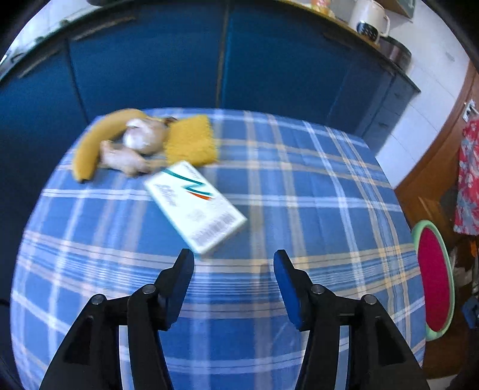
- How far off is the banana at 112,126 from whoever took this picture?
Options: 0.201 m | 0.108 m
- 0.201 m
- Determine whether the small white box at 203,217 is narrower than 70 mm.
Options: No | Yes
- Yes
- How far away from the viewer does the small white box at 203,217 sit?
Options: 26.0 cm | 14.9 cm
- 14.9 cm
